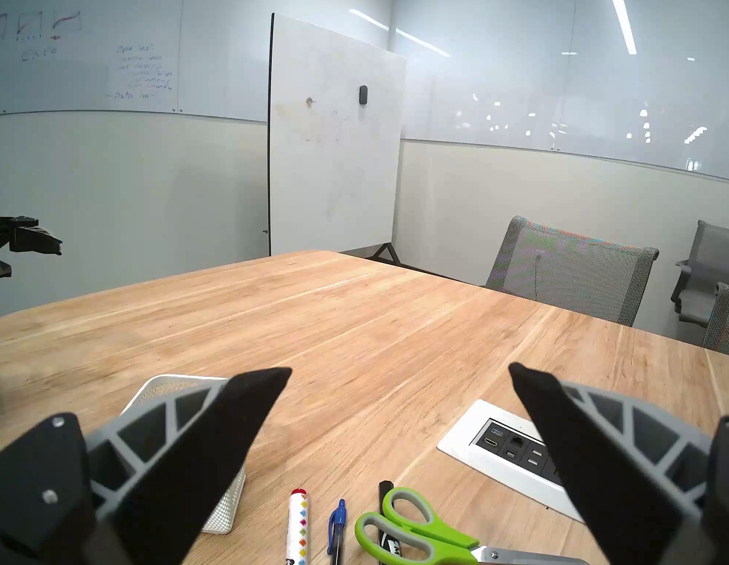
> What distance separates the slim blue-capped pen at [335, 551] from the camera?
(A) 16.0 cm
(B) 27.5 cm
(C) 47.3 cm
B
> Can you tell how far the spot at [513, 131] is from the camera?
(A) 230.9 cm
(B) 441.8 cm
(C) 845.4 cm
A
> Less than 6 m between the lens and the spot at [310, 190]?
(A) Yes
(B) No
A
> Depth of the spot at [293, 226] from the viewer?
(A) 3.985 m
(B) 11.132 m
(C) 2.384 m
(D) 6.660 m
C
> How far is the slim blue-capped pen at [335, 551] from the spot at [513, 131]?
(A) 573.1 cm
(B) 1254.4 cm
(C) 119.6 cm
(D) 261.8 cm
D
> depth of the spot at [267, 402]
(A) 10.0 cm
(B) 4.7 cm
A
